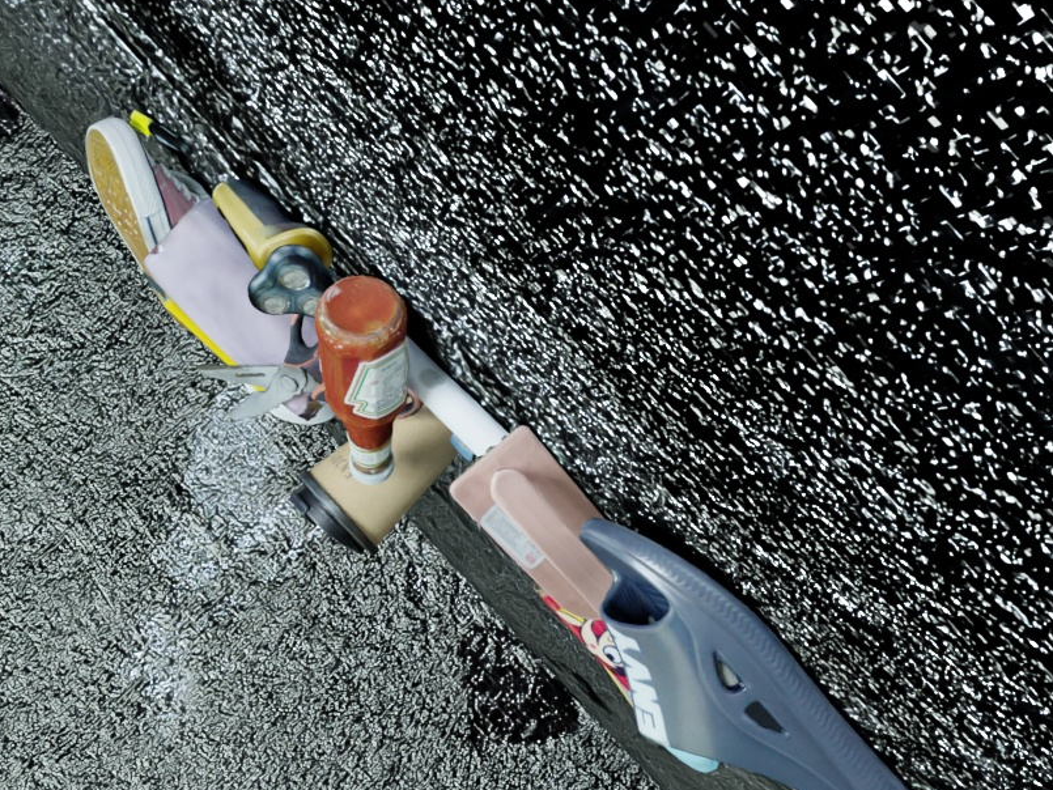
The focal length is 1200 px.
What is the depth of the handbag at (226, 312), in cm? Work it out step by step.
Edge pixels: (164, 237), (314, 403)
Physical size parallel to the image plane ≈ 19.7 cm
Size in pixels = √((314 - 164)² + (403 - 237)²) = 224 px
Depth = focal length · physical size / size in pixels = 1200 · 19.7 / 224 = 105.5 cm
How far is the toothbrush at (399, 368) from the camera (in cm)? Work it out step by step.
Edge pixels: (337, 280), (477, 457)
Physical size parallel to the image plane ≈ 15.8 cm
Size in pixels = √((477 - 337)² + (457 - 280)²) = 226 px
Depth = focal length · physical size / size in pixels = 1200 · 15.8 / 226 = 83.9 cm
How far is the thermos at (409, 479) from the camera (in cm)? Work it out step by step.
Edge pixels: (427, 409), (322, 529)
Physical size parallel to the image plane ≈ 13.2 cm
Size in pixels = √((427 - 322)² + (529 - 409)²) = 159 px
Depth = focal length · physical size / size in pixels = 1200 · 13.2 / 159 = 99.6 cm
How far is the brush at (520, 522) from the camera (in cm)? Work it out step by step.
Edge pixels: (470, 466), (601, 617)
Physical size parallel to the image plane ≈ 12.7 cm
Size in pixels = √((601 - 470)² + (617 - 466)²) = 200 px
Depth = focal length · physical size / size in pixels = 1200 · 12.7 / 200 = 76.2 cm
